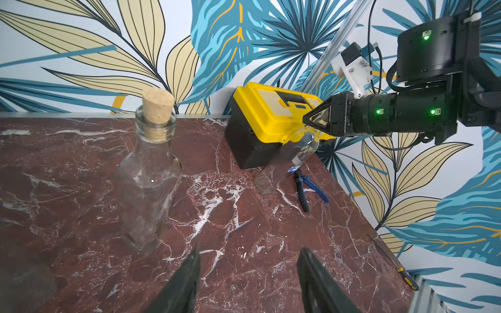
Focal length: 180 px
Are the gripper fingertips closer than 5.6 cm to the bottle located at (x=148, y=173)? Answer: no
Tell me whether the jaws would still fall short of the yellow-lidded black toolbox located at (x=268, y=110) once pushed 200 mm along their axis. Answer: yes
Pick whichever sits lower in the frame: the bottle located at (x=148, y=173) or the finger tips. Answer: the finger tips
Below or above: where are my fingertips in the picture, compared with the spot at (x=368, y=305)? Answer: above
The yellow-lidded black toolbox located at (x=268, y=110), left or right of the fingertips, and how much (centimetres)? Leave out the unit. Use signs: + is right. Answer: 4.5
